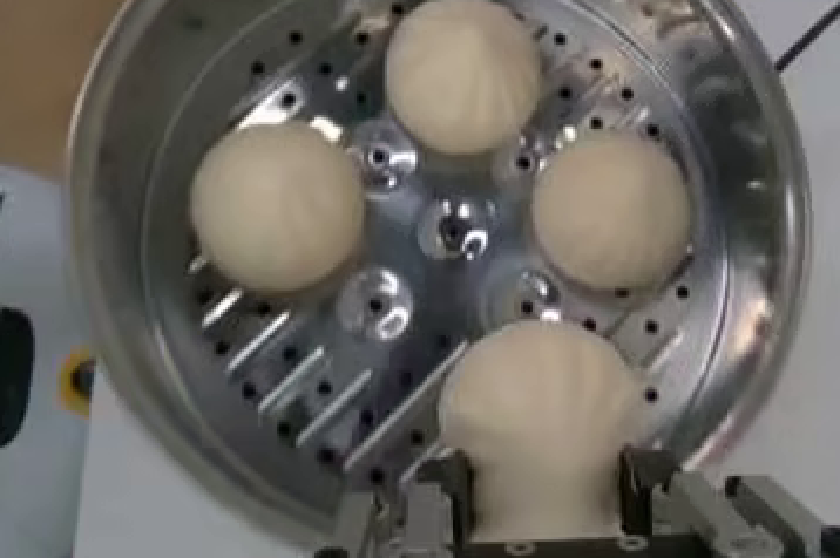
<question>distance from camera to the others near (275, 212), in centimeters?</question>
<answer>Approximately 32.3 centimeters.</answer>
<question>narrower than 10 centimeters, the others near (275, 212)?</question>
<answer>Yes.</answer>
